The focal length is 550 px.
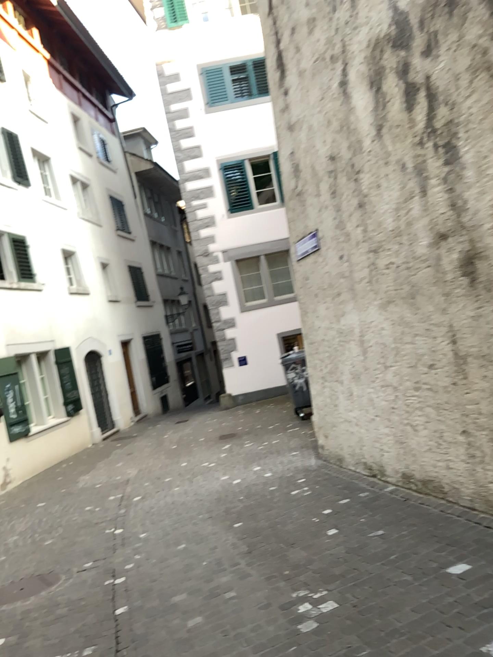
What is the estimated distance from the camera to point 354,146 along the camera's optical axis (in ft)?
15.4

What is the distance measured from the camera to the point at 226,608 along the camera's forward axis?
3391mm

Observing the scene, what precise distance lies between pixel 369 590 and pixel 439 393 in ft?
4.98

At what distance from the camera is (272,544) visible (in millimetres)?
4297

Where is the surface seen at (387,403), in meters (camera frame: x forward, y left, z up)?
(4.84, -1.25, -0.72)

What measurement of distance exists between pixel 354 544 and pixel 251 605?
2.94ft

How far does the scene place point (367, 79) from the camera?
4328 mm

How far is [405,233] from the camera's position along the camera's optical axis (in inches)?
160

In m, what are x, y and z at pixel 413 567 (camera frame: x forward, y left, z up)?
(3.20, -0.98, -1.43)

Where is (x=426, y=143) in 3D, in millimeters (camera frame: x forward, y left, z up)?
(3619, -1188, 1166)

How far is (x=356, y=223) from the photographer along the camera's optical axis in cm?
484

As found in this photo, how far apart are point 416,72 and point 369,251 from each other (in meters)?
1.49

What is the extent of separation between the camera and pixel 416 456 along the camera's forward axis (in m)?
4.47

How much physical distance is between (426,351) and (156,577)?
8.81 feet

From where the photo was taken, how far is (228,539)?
472 cm

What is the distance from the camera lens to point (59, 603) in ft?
13.9

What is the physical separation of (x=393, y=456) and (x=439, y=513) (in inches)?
36.6
